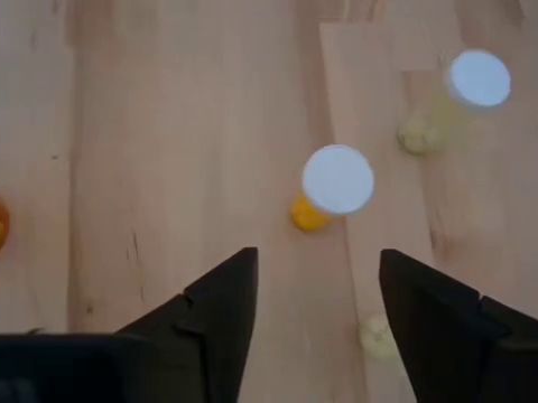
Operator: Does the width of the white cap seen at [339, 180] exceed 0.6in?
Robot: Yes
